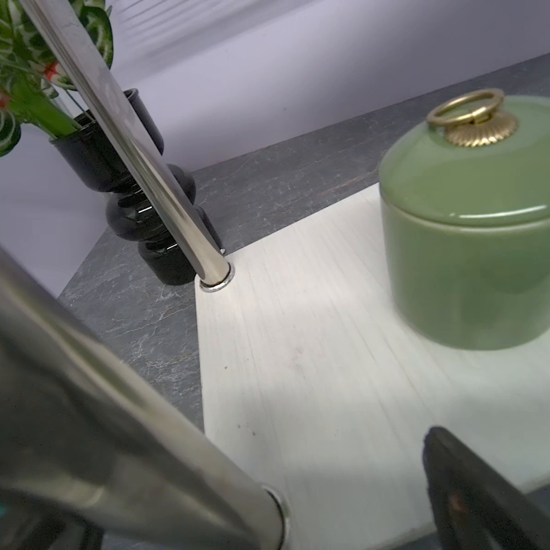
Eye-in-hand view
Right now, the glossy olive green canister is 10 cm from the gripper tips.
